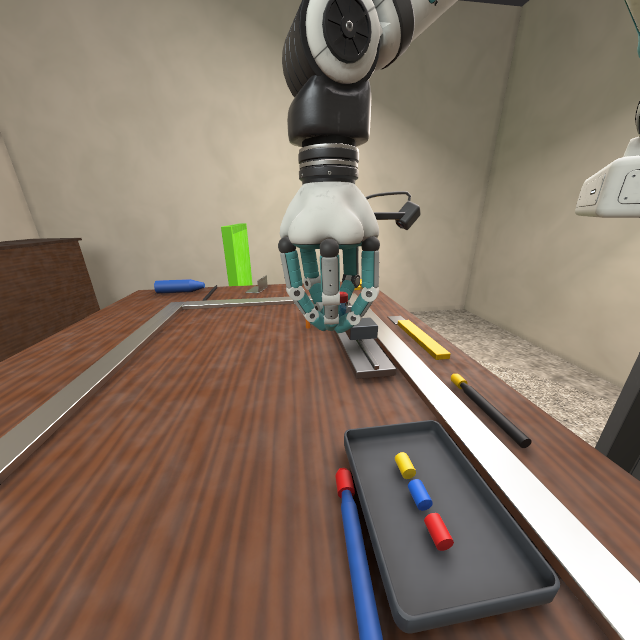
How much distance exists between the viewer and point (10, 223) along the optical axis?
2.132 metres

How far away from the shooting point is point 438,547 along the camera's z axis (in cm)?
23.5

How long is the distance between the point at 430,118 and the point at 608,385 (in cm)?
255.4

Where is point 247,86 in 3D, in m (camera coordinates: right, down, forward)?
(-0.595, -1.917, 2.210)

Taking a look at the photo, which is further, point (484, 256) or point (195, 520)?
point (484, 256)

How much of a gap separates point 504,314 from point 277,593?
10.071 feet

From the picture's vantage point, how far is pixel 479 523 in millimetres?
259

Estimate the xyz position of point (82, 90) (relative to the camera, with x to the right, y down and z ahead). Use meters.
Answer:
(-1.833, -1.772, 2.078)

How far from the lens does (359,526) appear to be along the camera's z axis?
25.2cm

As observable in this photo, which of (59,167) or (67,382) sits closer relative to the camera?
(67,382)

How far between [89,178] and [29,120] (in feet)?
1.660

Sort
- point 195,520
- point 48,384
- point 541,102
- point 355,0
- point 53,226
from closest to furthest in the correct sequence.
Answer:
point 355,0 < point 195,520 < point 48,384 < point 541,102 < point 53,226

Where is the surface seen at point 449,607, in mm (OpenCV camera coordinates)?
(92, 203, 190)

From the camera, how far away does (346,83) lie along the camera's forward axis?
0.223 metres

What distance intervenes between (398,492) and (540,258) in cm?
272.3

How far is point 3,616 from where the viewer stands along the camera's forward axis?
207 mm

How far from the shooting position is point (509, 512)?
276 mm

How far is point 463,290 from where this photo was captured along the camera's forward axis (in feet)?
10.372

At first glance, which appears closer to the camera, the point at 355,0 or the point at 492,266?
the point at 355,0

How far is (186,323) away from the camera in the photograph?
2.544ft

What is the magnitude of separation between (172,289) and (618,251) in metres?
2.602

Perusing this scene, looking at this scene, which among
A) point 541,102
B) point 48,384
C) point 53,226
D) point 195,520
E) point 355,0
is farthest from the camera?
point 53,226

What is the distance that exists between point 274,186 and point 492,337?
96.76 inches
